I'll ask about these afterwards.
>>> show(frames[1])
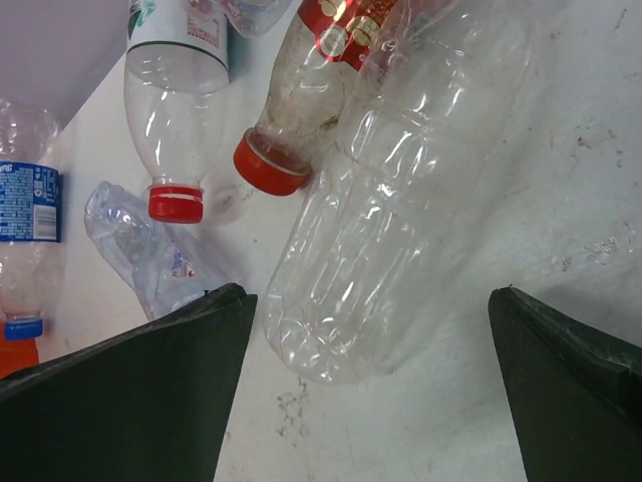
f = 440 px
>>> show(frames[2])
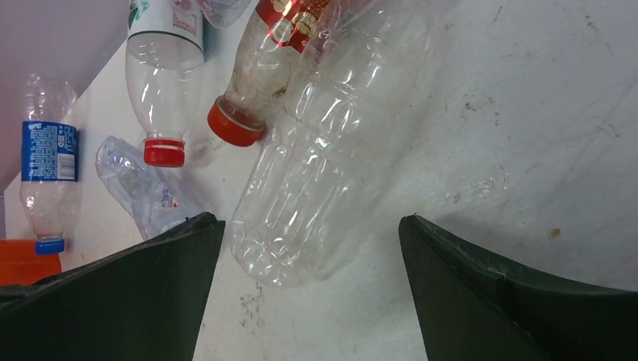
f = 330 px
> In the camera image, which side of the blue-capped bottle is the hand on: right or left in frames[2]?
Right
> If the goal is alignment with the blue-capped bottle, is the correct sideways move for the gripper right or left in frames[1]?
Left
